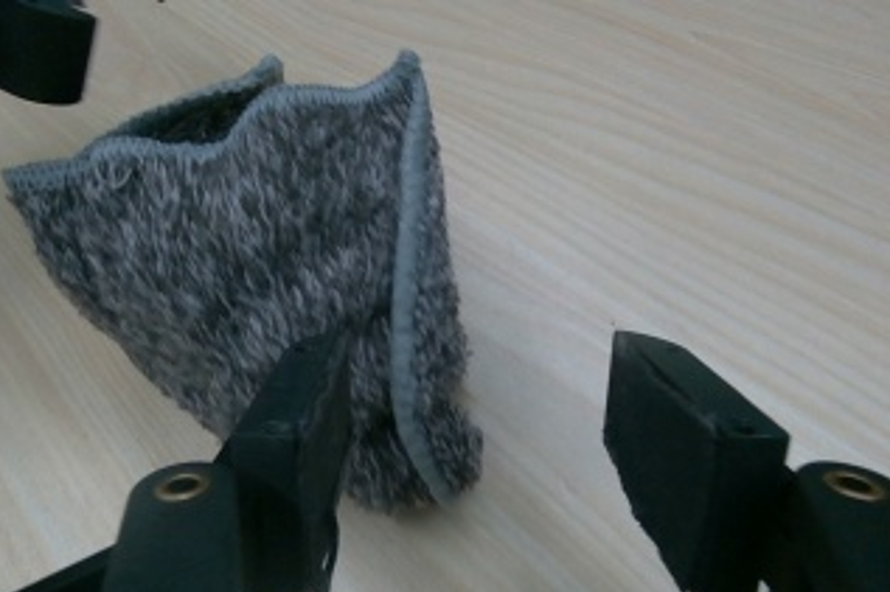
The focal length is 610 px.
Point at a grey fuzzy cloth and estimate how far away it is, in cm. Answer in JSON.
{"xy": [237, 225], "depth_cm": 13.4}
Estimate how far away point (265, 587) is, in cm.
7.5
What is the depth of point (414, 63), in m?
0.13
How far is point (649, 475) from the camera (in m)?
0.09
